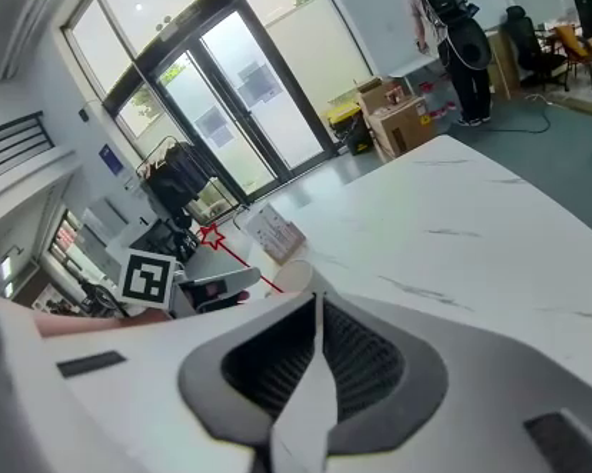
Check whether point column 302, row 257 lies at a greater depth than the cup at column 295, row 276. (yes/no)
yes

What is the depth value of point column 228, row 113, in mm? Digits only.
2521

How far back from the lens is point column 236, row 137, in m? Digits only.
2.736

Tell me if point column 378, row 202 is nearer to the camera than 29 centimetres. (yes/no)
no

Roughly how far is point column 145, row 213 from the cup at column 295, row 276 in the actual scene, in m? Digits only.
3.927

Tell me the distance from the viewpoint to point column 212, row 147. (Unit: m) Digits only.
2.845

